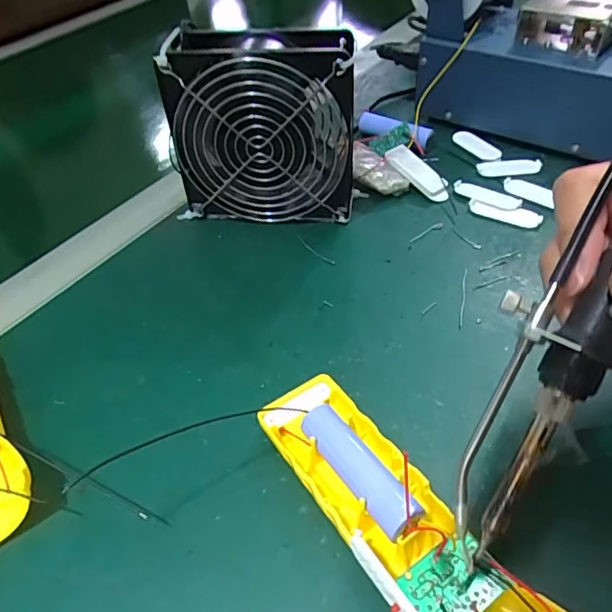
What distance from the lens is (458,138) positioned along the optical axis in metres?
0.448

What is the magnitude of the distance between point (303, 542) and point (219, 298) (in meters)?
0.161

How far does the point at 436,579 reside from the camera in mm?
193

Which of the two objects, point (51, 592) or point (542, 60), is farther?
point (542, 60)

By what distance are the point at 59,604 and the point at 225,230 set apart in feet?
0.811

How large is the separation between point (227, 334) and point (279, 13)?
0.991m

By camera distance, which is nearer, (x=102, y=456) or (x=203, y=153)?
(x=102, y=456)

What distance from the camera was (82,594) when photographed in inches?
8.74

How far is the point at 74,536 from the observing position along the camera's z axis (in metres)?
0.239

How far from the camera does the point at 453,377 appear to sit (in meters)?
0.288

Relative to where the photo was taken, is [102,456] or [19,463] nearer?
[19,463]

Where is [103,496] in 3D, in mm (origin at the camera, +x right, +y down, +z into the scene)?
(-97, 91, 250)

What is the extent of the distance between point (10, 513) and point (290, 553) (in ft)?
0.424

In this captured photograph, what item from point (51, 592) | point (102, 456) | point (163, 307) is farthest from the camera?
point (163, 307)

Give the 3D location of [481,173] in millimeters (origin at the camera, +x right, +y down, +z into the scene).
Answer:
(139, -105, 416)

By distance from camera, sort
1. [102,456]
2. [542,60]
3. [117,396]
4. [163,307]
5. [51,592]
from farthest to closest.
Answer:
[542,60]
[163,307]
[117,396]
[102,456]
[51,592]

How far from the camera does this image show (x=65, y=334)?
12.80 inches

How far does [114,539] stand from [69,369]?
109mm

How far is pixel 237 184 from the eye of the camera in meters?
0.369

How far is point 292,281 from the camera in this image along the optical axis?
34.7cm

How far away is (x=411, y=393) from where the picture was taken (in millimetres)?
282

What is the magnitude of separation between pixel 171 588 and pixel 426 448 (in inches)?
5.20

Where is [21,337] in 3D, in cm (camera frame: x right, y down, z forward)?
(-17.6, 1.9, 32.4)
